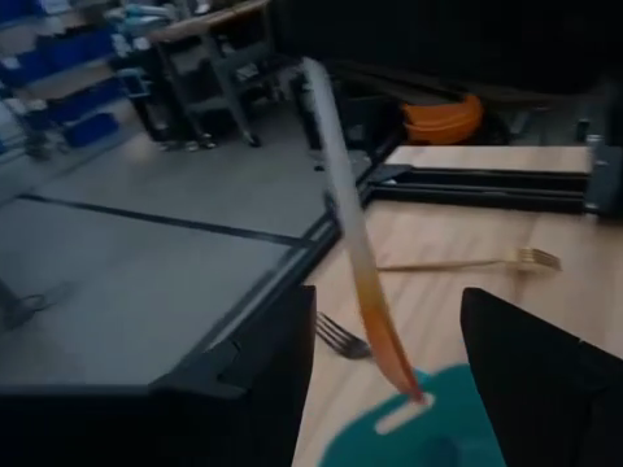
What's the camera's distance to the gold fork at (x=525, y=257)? Approximately 18.9 inches
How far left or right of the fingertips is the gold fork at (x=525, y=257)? Right by 7.1 inches
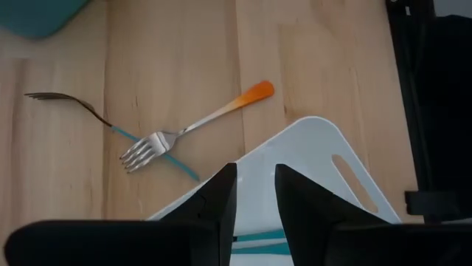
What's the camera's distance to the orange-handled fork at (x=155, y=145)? Approximately 9.2 inches
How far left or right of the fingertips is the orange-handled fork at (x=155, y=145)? Left by 3.6 inches
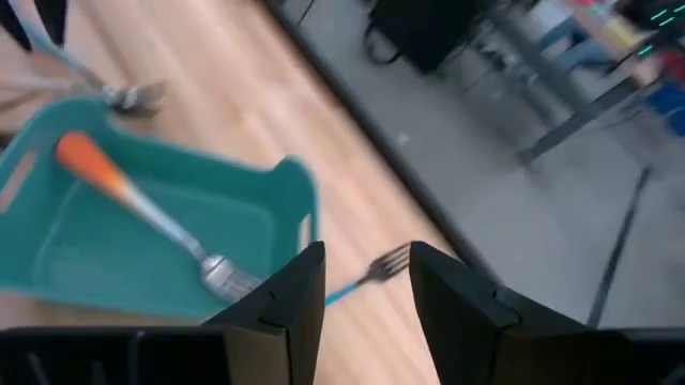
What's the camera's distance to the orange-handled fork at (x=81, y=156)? Approximately 10.1 inches
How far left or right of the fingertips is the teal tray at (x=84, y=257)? Left by 8.1 inches
